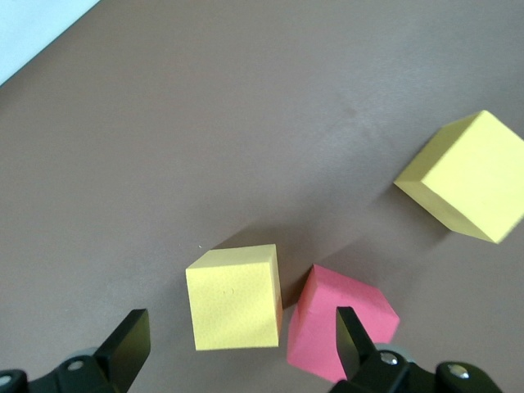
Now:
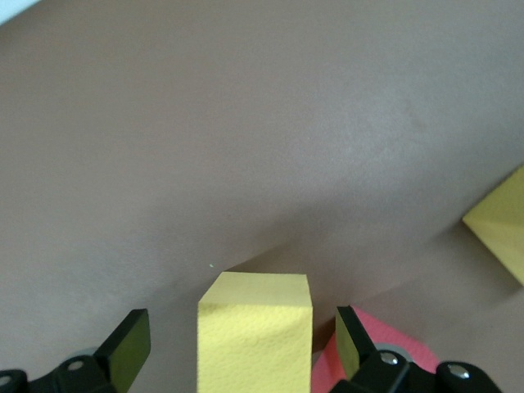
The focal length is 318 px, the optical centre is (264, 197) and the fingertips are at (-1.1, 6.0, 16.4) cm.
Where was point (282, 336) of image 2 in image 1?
[250, 286]
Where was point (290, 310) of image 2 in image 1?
[253, 266]
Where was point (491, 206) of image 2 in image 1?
[415, 170]
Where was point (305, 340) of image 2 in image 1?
[267, 287]
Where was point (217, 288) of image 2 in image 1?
[202, 260]
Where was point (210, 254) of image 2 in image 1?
[198, 238]
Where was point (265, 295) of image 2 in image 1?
[237, 259]
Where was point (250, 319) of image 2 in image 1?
[224, 276]
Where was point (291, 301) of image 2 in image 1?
[254, 260]
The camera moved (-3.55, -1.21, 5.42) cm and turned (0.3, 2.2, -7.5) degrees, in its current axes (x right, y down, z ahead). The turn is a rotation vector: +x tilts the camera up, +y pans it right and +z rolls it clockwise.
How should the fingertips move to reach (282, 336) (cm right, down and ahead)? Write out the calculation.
Match in image 1: (250, 286)
Lens distortion: small
Corrected for the turn = (250, 286) rotated by (-0.3, -2.2, 7.5) degrees = (226, 285)
Shift in x = 226 - 282 = -56 px
Pixels from centre = 226 - 264 = -38 px
Depth = (focal length × move right - pixels from centre × move ahead) / shift = (318 × (-3.55) - (-38) × 5.42) / (-56) = (-1128.9 - (-205.96)) / (-56) = -922.94 / (-56) = 16.5 cm
Right of the camera = (x - centre x) × depth / focal length = (282 - 264) × 16.5 / 318 = 0.9 cm
Down from the camera = (y - centre y) × depth / focal length = (336 - 197) × 16.5 / 318 = 7.2 cm
Offset = (right, down, depth) - fingertips = (0.9, 7.2, 16.5) - (-1.1, 6.0, 16.4) = (2.0, 1.2, 0.1) cm
Would the fingertips close on that exact spot? maybe
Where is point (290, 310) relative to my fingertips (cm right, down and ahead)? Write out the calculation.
Match in image 1: (253, 266)
Lens distortion: small
Corrected for the turn = (253, 266) rotated by (-0.3, -2.2, 7.5) degrees = (232, 265)
Shift in x = 232 - 290 = -58 px
Pixels from centre = 232 - 264 = -32 px
Depth = (focal length × move right - pixels from centre × move ahead) / shift = (318 × (-3.55) - (-32) × 5.42) / (-58) = (-1128.9 - (-173.44)) / (-58) = -955.46 / (-58) = 16.5 cm
Right of the camera = (x - centre x) × depth / focal length = (290 - 264) × 16.5 / 318 = 1.3 cm
Down from the camera = (y - centre y) × depth / focal length = (310 - 197) × 16.5 / 318 = 5.9 cm
Offset = (right, down, depth) - fingertips = (1.3, 5.9, 16.5) - (-1.1, 6.0, 16.4) = (2.4, -0.1, 0.1) cm
Would the fingertips close on that exact spot? maybe
